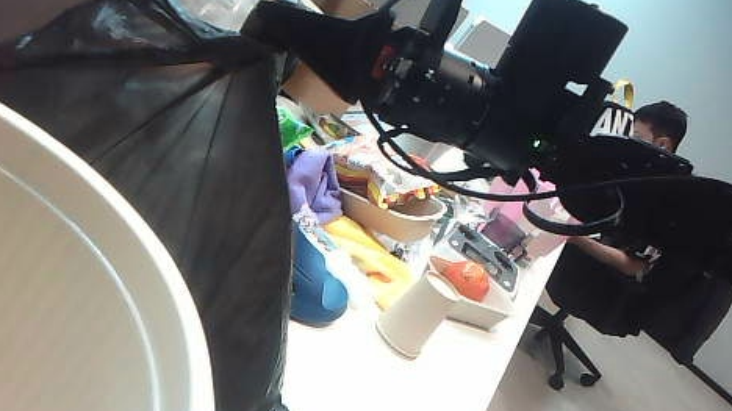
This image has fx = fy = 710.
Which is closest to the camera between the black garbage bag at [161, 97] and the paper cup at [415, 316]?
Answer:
black garbage bag
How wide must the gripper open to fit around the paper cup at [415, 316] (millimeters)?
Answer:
58
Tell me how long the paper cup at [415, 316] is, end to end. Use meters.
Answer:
0.111
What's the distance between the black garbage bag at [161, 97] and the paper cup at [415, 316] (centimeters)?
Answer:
53.5
